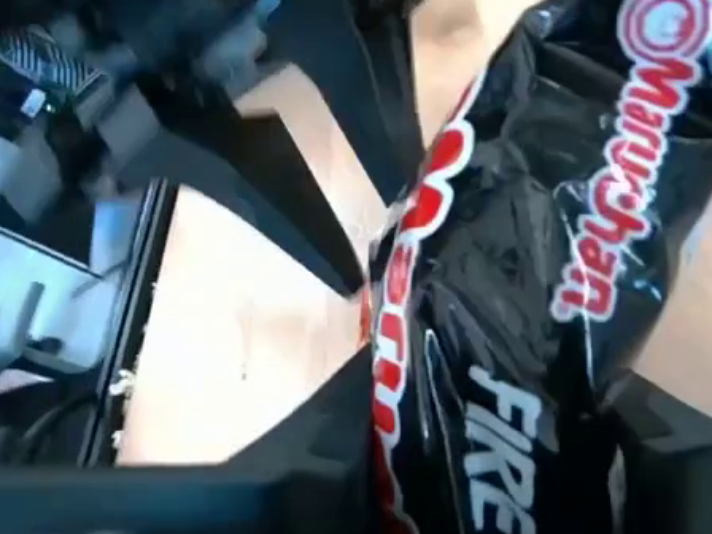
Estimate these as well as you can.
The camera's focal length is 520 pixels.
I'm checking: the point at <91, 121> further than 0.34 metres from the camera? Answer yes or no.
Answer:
No
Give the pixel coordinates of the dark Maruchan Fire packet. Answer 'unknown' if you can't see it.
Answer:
<566, 258>
